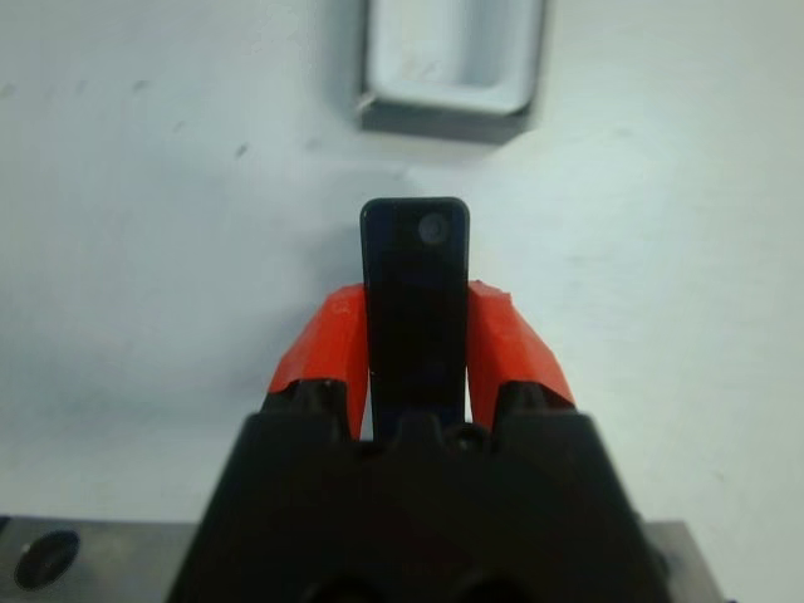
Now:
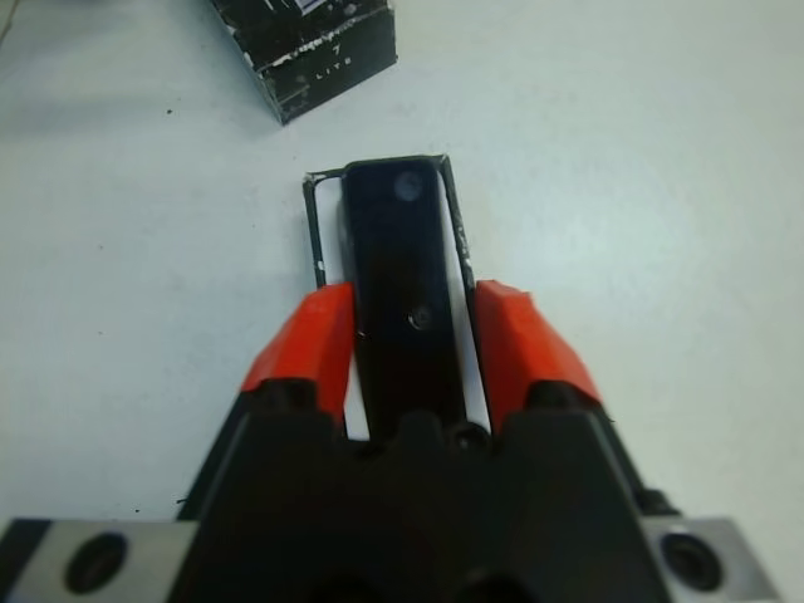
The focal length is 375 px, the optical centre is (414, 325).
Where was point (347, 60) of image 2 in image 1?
out of view
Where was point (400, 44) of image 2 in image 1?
out of view
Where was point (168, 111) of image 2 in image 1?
out of view
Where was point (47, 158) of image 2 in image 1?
out of view
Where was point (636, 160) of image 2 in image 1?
out of view
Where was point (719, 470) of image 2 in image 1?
[700, 236]
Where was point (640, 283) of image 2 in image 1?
[701, 29]
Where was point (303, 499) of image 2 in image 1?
on the gripper
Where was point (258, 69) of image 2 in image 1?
out of view
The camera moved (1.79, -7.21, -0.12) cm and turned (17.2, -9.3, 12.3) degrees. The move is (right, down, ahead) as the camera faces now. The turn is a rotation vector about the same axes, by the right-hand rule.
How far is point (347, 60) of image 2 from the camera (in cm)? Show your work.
In image 1: out of view, so can't triangulate
Estimated depth ≈ 13.9 cm
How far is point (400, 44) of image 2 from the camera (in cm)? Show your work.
In image 1: out of view, so can't triangulate
Estimated depth ≈ 15.6 cm
